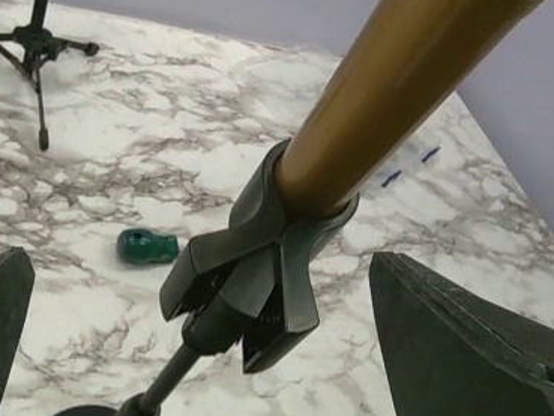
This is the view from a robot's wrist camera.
What's the range from the camera to point column 48, row 331? I need it in cm.
49.4 cm

Which is more close to camera, point column 530, row 60 or point column 93, row 356?
Point column 93, row 356

Guess how far point column 500, row 359 is from the lens. I need it in cm.
8.5 cm

